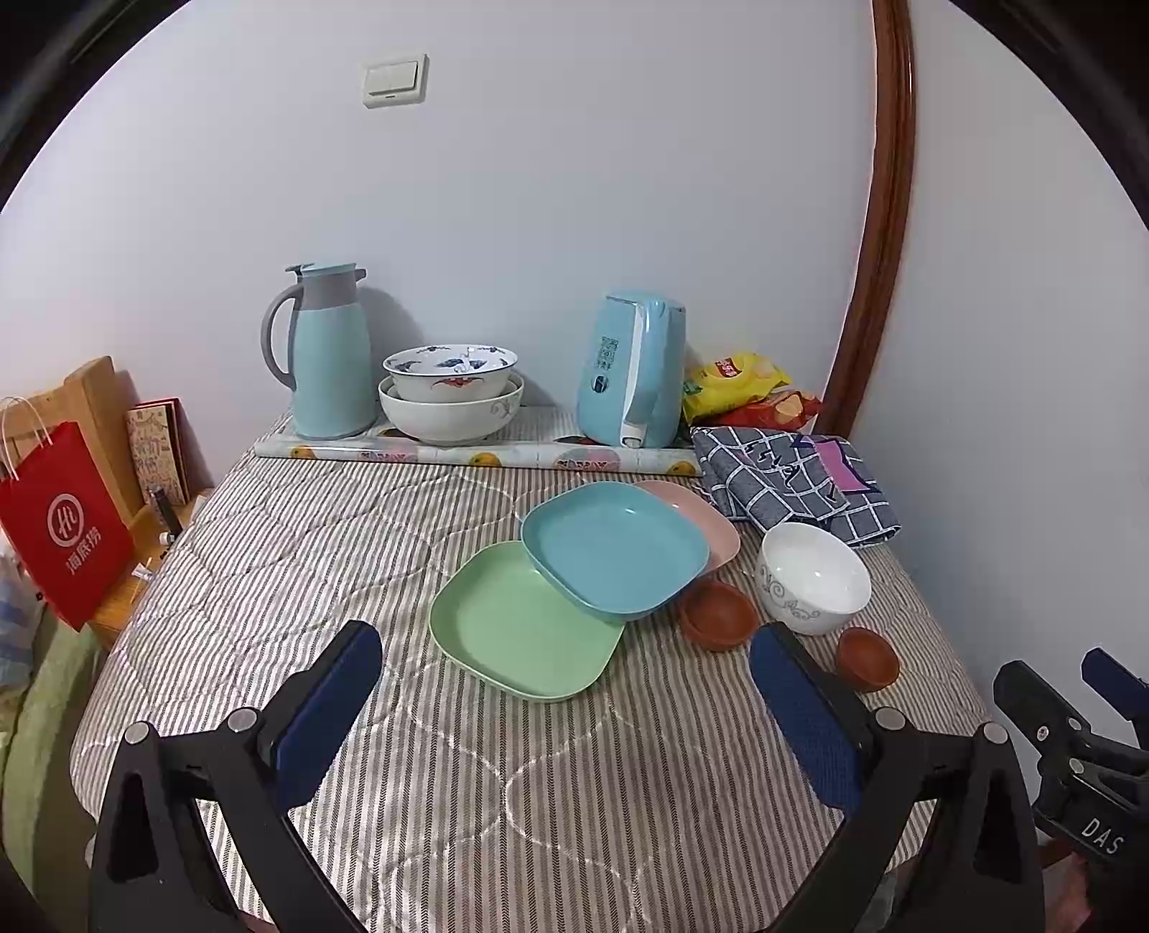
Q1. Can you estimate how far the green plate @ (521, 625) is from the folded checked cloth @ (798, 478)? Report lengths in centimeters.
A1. approx 39.5 cm

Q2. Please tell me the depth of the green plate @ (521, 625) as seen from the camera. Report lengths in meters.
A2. Approximately 0.347 m.

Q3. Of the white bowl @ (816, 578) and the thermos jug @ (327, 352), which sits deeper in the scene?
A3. The thermos jug, I'd say.

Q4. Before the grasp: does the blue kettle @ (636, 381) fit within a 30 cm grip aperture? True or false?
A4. true

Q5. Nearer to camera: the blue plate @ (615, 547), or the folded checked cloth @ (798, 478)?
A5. Looks like the blue plate.

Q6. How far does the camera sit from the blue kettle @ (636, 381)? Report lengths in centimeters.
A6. Roughly 48.0 cm from the viewpoint.

